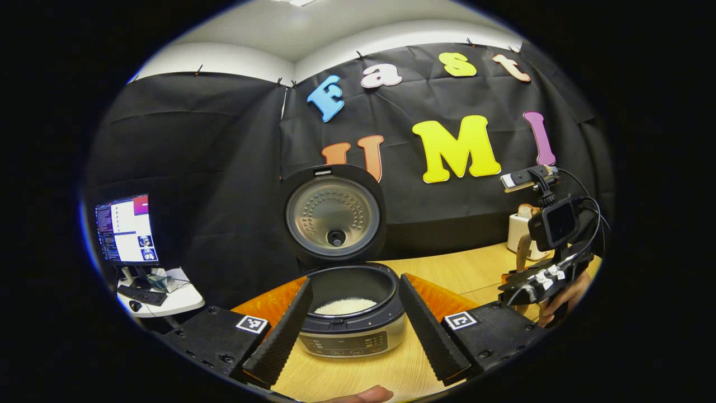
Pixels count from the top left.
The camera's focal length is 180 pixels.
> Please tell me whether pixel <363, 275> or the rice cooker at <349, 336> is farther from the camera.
It's pixel <363, 275>.
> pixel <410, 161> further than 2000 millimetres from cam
No
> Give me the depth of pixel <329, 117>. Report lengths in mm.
It's 869 millimetres away.
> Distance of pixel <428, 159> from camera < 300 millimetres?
No
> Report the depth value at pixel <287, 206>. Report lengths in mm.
Roughly 339 millimetres from the viewpoint.
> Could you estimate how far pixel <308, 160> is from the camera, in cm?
Roughly 91.4 centimetres from the viewpoint.
